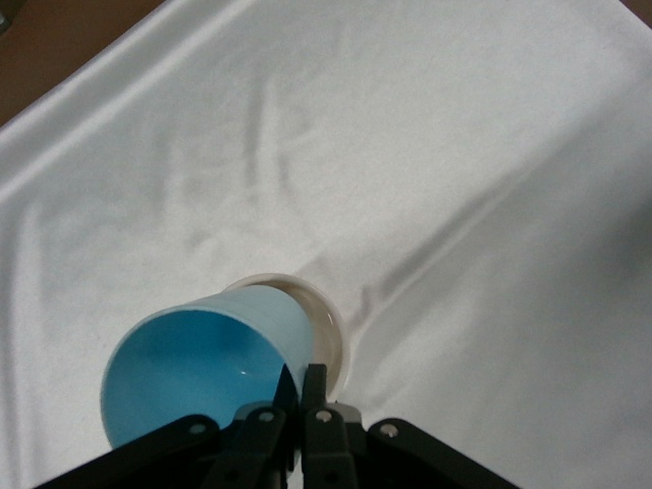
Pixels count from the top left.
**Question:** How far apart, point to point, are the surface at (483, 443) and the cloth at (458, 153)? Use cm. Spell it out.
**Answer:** twenty-three centimetres

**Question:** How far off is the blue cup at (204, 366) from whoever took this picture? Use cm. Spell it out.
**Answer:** twenty centimetres

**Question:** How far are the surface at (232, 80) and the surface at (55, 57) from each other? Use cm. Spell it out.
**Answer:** seventeen centimetres

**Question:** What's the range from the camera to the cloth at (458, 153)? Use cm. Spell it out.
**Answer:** thirty-three centimetres

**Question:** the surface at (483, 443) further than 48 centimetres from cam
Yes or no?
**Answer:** no

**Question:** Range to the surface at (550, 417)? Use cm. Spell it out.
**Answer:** thirty centimetres

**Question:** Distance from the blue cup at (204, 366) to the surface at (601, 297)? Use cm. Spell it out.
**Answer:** thirty centimetres

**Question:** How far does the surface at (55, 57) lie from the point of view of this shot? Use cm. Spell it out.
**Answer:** thirty-six centimetres

